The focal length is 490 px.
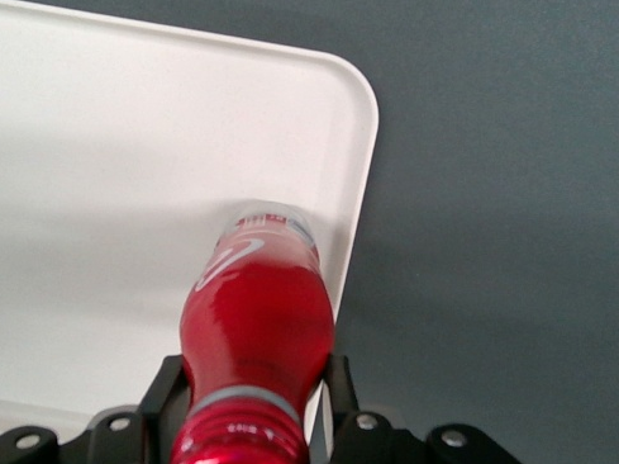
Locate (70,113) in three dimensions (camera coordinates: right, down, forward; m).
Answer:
(-0.133, -0.066, 0.259)

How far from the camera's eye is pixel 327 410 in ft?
0.42

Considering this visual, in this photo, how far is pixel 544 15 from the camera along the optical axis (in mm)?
258

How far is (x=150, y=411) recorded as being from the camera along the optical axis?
0.387 ft

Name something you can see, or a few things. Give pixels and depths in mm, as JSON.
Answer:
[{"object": "bottle", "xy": [250, 334], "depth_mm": 133}, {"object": "rounded tray", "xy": [60, 162], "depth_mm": 267}]

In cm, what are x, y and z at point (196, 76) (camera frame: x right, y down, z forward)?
(-6.1, -8.4, 25.7)

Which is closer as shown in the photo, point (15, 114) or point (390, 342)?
point (15, 114)

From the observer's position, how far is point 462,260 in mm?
298

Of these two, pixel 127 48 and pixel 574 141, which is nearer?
pixel 127 48

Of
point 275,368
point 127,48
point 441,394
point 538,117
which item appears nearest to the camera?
point 275,368

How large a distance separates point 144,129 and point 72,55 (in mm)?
54

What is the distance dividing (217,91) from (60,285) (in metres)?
0.15

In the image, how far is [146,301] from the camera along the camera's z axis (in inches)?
11.66

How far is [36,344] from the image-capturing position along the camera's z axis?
30.1 centimetres

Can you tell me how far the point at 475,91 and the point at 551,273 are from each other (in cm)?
12.1

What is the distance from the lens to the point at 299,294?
157 mm

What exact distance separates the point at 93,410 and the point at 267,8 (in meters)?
0.27

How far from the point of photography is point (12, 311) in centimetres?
29.4
